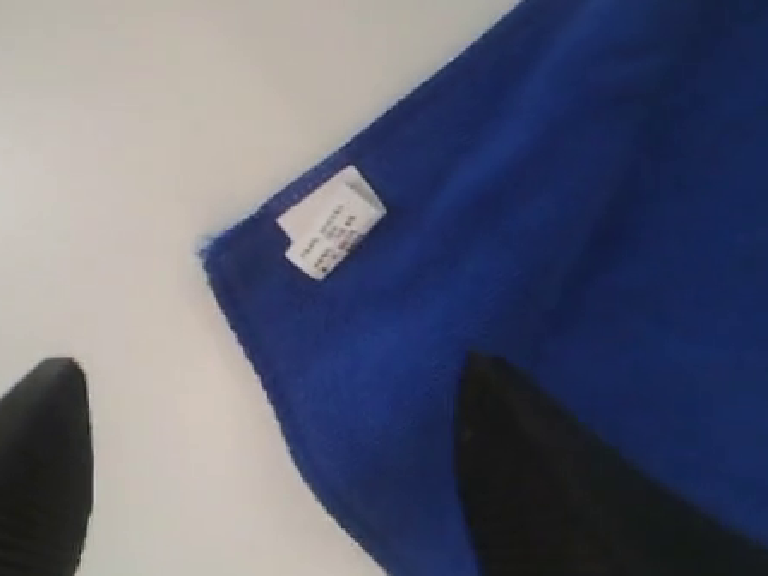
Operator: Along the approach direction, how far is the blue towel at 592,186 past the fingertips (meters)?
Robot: 0.126 m
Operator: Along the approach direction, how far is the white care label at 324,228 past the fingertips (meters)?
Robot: 0.144 m
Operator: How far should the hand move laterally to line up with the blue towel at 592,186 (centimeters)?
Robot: Right: 9.3 cm
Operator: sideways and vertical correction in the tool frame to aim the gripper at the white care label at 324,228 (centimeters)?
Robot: Right: 1.9 cm / down: 3.2 cm
